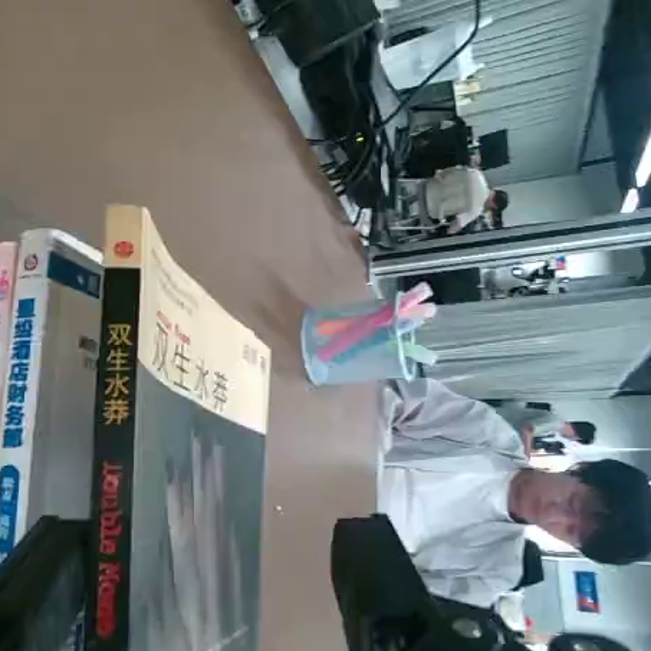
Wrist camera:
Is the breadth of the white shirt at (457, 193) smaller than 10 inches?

no

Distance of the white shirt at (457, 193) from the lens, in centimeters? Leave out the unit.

477.8

